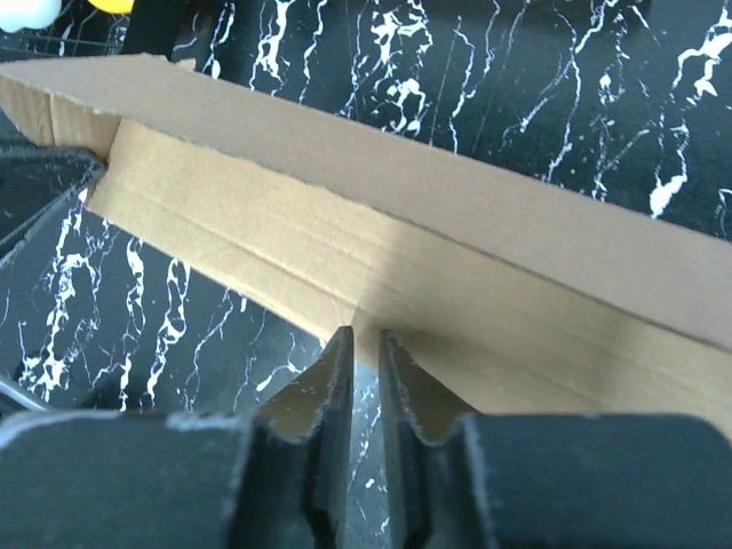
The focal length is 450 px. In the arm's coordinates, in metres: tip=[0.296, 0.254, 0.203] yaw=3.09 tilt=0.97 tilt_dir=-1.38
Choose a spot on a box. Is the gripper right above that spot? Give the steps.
Box: pixel (542, 297)
Spot straight below the gripper: (370, 336)
Offset right in the picture ≈ 0.055 m
Offset up in the picture ≈ 0.012 m
Picture right, in the arm's axes = (cos(yaw), sin(yaw)) = (cos(3.09), sin(3.09)) = (-0.999, 0.052)
Picture up, in the arm's axes = (-sin(yaw), cos(yaw)) = (-0.052, -0.999)
Move = offset right · picture right + offset up · picture up = 0.055 · (-0.999, 0.052) + 0.012 · (-0.052, -0.999) = (-0.056, -0.009) m
Goal = tip + move = (0.296, 0.254) + (-0.056, -0.009) = (0.240, 0.245) m
Distance to move = √((-0.056)² + (-0.009)²) = 0.057 m
Lined up (within 0.02 m)? 0.057 ≥ 0.02, so no
